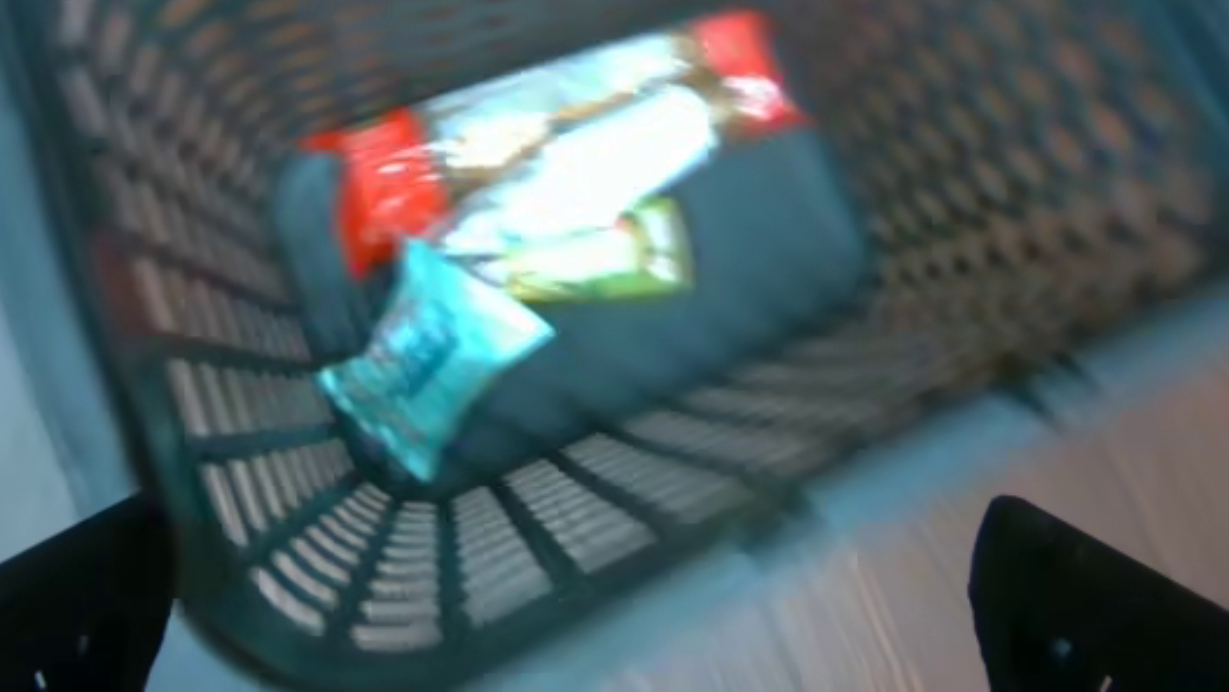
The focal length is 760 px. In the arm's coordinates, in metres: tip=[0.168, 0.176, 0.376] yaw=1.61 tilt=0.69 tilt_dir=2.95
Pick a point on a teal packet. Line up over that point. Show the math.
Teal packet: pixel (456, 330)
Going straight down, the gripper lands at: (442, 458)
Offset right in the picture ≈ 0.002 m
Offset up in the picture ≈ 0.064 m
Picture right, in the arm's axes = (cos(yaw), sin(yaw)) = (cos(1.61), sin(1.61)) = (-0.039, 0.999)
Picture up, in the arm's axes = (-sin(yaw), cos(yaw)) = (-0.999, -0.039)
Move = offset right × picture right + offset up × picture up = 0.002 × (-0.039, 0.999) + 0.064 × (-0.999, -0.039) = (-0.064, 0.000) m
Target = tip + move = (0.168, 0.176) + (-0.064, 0.000) = (0.104, 0.176) m
Distance to move = √((-0.064)² + 0.000²) = 0.064 m
Lined up before the move (within 0.02 m)? 0.064 ≥ 0.02, so no
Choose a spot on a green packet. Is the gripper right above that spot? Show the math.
Green packet: pixel (622, 260)
Going straight down, the gripper lands at: (442, 458)
Offset right in the picture ≈ 0.096 m
Offset up in the picture ≈ 0.112 m
Picture right, in the arm's axes = (cos(yaw), sin(yaw)) = (cos(1.61), sin(1.61)) = (-0.039, 0.999)
Picture up, in the arm's axes = (-sin(yaw), cos(yaw)) = (-0.999, -0.039)
Move = offset right × picture right + offset up × picture up = 0.096 × (-0.039, 0.999) + 0.112 × (-0.999, -0.039) = (-0.116, 0.092) m
Target = tip + move = (0.168, 0.176) + (-0.116, 0.092) = (0.052, 0.268) m
Distance to move = √((-0.116)² + 0.092²) = 0.148 m
Lined up (within 0.02 m)? 0.148 ≥ 0.02, so no
